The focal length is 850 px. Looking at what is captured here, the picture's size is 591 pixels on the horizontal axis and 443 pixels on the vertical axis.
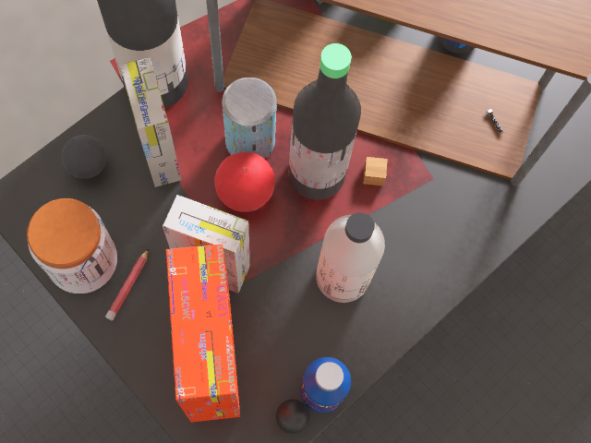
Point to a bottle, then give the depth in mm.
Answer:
(325,384), 928 mm

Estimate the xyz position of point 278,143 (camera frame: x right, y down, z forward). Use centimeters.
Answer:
(-2.3, -10.5, 114.2)

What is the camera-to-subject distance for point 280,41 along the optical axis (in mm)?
1186

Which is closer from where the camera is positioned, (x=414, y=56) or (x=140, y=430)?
(x=414, y=56)

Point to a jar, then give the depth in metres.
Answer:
(72, 245), 0.962 metres

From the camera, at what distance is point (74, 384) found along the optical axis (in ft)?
5.631

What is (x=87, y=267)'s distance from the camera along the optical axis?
0.977m

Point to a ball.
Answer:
[292, 416]

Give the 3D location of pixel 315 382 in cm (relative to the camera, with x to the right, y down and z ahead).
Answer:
(2.2, 17.9, 94.5)

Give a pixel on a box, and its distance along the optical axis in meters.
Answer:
(211,231), 0.916 meters

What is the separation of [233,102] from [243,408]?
0.369 m

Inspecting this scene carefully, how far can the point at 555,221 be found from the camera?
6.153ft

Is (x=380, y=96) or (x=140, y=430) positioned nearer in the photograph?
(x=380, y=96)

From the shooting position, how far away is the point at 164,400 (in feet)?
3.362

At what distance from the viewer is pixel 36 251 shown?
0.958 m

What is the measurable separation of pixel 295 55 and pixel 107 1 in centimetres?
32.4

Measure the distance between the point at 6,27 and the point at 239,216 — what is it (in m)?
0.596

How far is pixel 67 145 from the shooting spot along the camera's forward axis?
107.5 centimetres

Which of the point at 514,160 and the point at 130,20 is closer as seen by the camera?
the point at 130,20

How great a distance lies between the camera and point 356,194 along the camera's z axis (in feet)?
3.684

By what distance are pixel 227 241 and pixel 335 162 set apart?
179 millimetres
